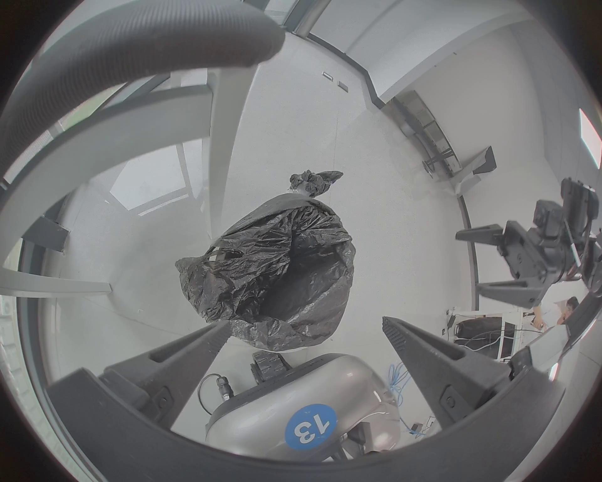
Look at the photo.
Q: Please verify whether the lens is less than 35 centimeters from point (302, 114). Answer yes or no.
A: No.
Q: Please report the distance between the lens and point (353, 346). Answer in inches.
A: 22.1
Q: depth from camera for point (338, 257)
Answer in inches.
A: 10.6
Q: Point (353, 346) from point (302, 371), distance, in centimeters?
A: 41.3
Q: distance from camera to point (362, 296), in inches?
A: 25.0
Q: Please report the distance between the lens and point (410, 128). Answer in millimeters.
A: 1488
